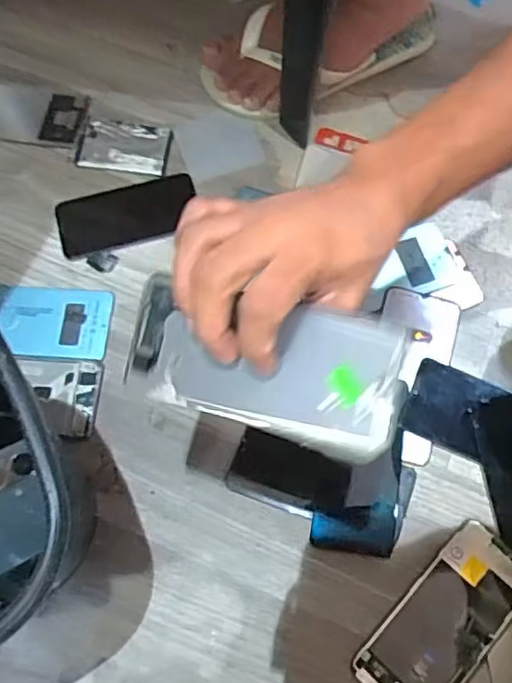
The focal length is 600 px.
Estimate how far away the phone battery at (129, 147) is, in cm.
64.0
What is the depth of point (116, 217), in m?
0.613
